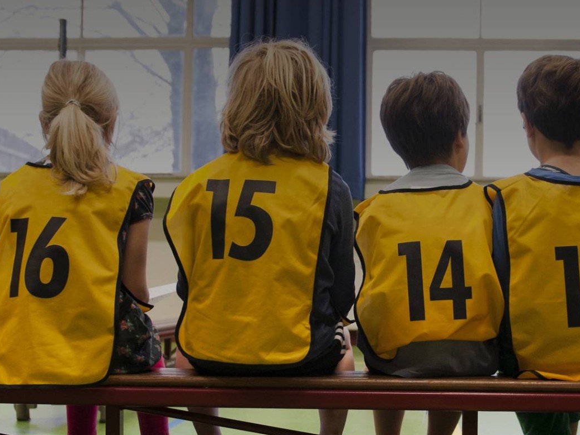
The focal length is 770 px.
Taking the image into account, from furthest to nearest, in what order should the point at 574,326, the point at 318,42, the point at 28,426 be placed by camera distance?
the point at 318,42 → the point at 28,426 → the point at 574,326

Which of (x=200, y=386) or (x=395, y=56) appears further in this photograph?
(x=395, y=56)

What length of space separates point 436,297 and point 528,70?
24.1 inches

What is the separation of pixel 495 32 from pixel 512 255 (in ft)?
16.1

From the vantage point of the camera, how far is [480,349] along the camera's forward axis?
173 cm

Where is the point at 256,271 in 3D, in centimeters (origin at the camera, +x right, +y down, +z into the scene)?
(-7, 12, 167)

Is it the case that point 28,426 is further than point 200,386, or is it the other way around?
point 28,426

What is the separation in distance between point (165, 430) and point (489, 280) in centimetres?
92

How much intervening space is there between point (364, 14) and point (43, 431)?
4.08m

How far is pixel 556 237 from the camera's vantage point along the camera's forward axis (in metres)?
1.66

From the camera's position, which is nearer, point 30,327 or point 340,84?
point 30,327

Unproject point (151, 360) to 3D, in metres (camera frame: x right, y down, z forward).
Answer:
(-0.33, 0.34, 1.84)

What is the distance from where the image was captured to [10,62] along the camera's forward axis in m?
6.46

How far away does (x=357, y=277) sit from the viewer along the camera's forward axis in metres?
5.89

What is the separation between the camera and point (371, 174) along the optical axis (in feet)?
20.3

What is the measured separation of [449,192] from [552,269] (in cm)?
28

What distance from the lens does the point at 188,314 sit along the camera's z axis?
5.67ft

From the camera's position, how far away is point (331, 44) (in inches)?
230

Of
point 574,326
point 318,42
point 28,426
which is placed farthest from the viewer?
point 318,42

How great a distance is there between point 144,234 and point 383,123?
65cm

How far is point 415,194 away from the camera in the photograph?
69.1 inches

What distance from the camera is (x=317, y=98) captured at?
69.1 inches

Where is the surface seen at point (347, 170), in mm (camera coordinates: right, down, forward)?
(429, -350, 5759)
